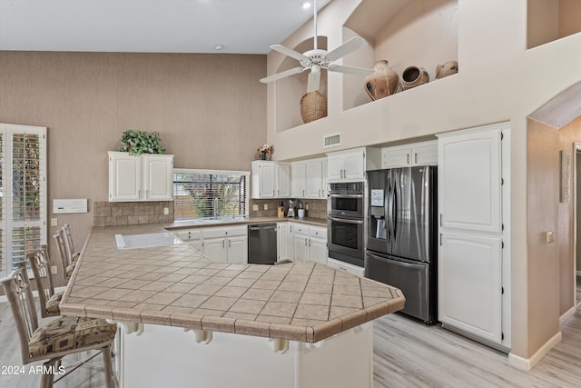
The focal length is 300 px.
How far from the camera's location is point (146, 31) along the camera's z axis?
14.0ft

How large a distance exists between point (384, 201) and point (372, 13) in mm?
2710

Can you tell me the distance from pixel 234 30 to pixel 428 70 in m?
2.90

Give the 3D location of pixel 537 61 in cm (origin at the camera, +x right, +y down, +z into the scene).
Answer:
(196, -105, 239)

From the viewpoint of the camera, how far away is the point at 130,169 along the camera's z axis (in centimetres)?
455

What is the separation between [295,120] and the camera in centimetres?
602

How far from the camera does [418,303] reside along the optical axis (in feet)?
10.6

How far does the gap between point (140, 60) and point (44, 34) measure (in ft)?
4.26

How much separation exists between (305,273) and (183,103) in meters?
4.62

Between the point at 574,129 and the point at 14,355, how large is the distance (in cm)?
610

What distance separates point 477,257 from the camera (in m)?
2.80

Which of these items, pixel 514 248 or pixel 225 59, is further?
pixel 225 59

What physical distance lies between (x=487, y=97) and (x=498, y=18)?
26.8 inches

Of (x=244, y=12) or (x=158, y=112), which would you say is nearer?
(x=244, y=12)

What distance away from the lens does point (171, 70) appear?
5246mm

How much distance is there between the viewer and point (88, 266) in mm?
2047

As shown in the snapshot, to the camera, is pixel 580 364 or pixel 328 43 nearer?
pixel 580 364

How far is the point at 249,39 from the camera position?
5.02 meters

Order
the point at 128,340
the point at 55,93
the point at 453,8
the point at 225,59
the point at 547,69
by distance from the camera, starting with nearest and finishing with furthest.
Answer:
the point at 128,340 → the point at 547,69 → the point at 453,8 → the point at 55,93 → the point at 225,59

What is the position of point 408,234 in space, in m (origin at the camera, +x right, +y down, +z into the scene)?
(1.30, 0.45, 3.32)

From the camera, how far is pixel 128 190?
14.9 ft

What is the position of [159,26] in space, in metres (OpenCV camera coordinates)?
(-1.83, -2.33, 4.21)

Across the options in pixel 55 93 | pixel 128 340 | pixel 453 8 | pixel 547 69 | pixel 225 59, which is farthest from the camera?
pixel 225 59
